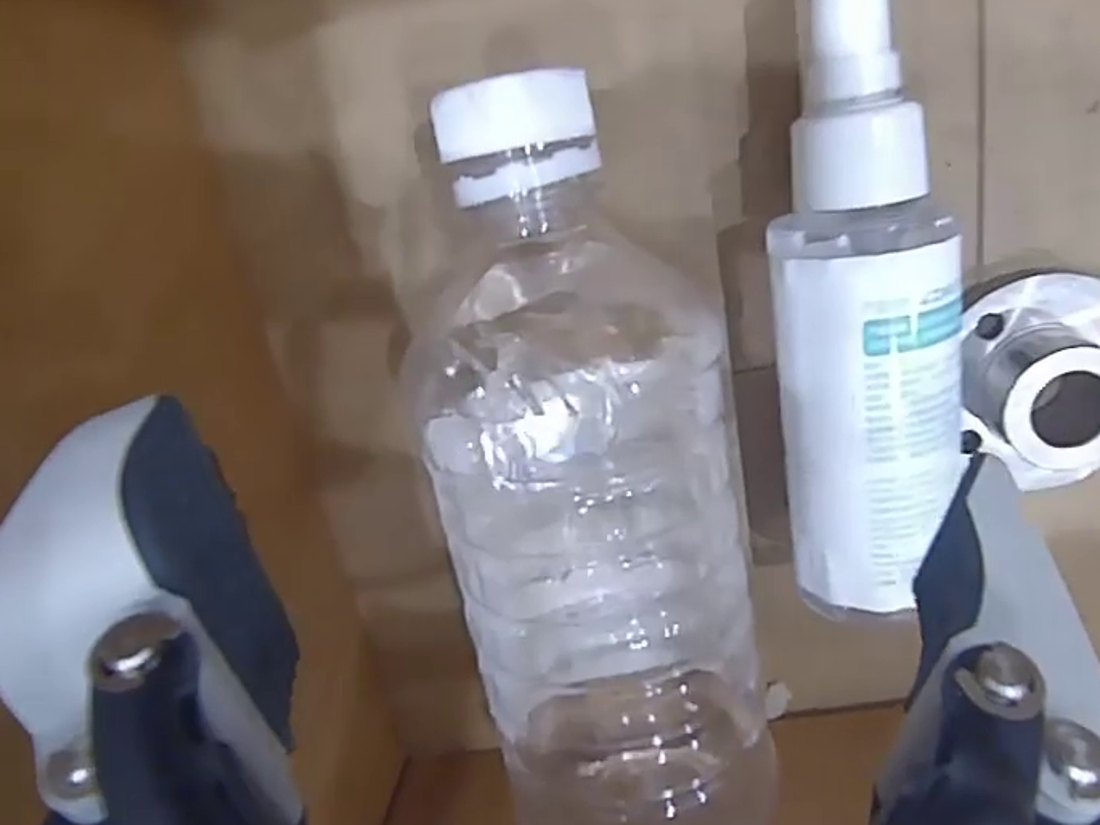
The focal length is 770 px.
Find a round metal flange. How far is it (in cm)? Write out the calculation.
Pixel: (1059, 350)
Edges: (1056, 272), (1067, 484)
Apparent size = √((1067 − 1056)² + (484 − 272)²) = 212 px
Real size ≈ 5.0 cm
Depth = focal length × real size / apparent size = 770 × 5.0 / 212 = 18.2 cm
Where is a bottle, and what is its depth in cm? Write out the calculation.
Pixel: (567, 381)
Edges: (443, 525), (731, 453)
Apparent size = √((731 − 443)² + (525 − 453)²) = 297 px
Real size ≈ 6.0 cm
Depth = focal length × real size / apparent size = 770 × 6.0 / 297 = 15.6 cm
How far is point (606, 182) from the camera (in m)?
0.18
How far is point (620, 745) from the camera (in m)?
0.16
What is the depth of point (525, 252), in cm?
14.9
